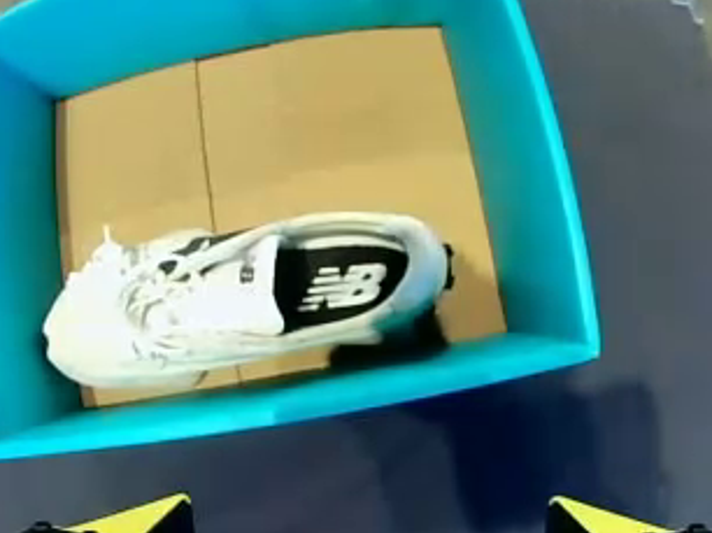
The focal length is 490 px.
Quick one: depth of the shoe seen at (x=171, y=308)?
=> 271 mm
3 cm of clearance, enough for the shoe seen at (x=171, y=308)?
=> no
